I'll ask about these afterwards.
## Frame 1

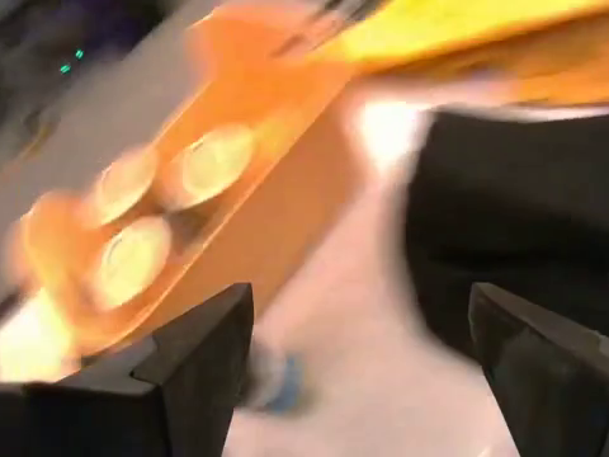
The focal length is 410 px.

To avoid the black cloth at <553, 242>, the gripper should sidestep left.
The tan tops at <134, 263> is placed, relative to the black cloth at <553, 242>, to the left in this shot.
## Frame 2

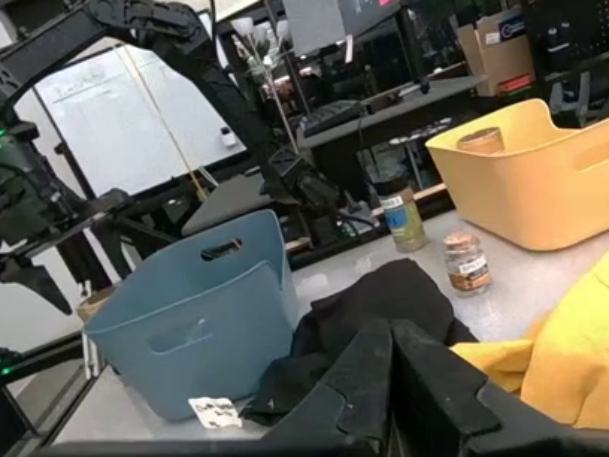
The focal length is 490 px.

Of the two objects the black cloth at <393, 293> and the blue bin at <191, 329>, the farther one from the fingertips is the blue bin.
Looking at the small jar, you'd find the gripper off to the left in this shot.
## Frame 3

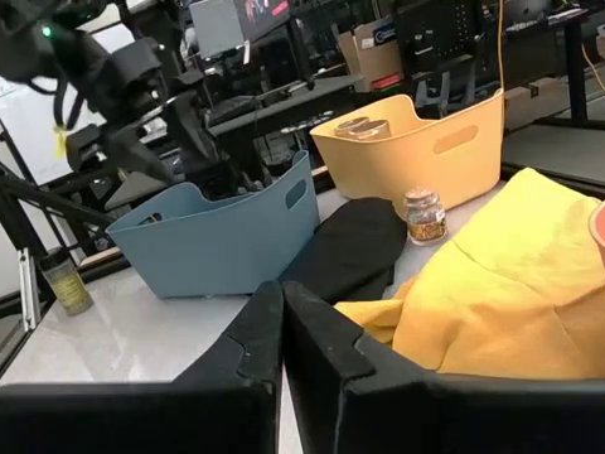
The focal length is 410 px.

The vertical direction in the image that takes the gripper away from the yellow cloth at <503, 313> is up.
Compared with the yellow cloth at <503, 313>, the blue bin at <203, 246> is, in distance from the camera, farther.
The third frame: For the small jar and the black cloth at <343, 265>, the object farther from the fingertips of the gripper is the small jar.
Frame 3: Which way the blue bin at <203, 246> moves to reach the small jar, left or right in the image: right.
